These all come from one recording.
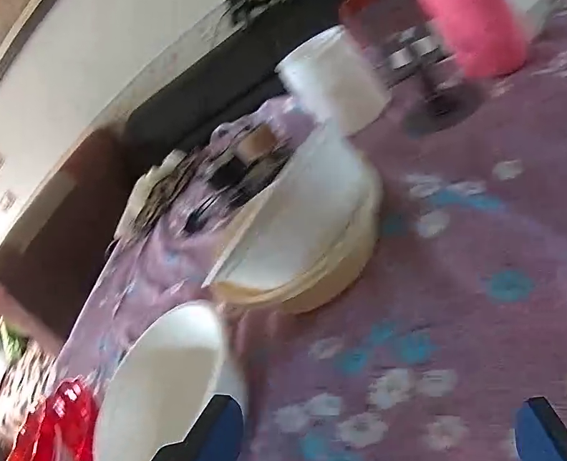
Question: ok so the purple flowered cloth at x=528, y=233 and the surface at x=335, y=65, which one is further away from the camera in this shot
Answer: surface at x=335, y=65

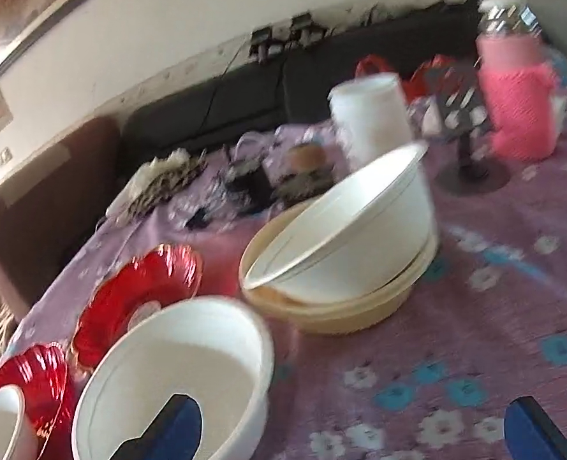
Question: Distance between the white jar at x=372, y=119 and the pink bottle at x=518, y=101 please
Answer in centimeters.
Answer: 16.2

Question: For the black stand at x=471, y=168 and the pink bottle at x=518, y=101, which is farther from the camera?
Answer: black stand

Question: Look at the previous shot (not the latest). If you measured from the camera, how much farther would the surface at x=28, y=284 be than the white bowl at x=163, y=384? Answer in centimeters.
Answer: 104.5

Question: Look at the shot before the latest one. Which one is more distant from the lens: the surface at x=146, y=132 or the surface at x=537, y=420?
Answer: surface at x=146, y=132

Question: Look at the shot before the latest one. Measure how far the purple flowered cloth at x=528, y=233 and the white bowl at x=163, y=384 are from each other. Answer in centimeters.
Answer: 30.1

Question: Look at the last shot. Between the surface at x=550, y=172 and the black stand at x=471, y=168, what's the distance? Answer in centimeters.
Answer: 9.1

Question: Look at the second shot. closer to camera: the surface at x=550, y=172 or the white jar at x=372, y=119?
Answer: surface at x=550, y=172

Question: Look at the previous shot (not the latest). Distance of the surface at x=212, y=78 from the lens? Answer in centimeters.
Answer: 161.2

